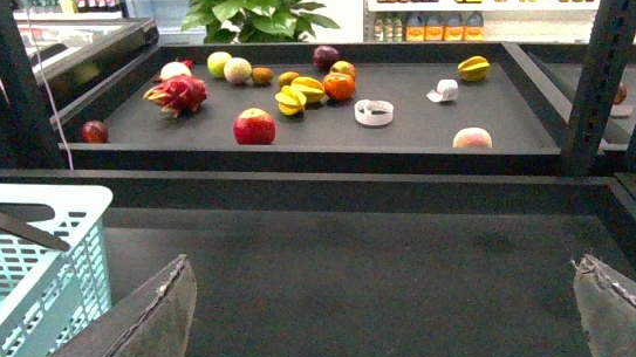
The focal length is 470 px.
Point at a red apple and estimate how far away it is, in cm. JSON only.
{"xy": [254, 128], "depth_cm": 103.1}
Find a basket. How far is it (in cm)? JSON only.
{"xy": [38, 294], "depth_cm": 45.3}
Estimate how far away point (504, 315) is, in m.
0.65
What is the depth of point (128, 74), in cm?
133.5
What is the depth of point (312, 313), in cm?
65.6
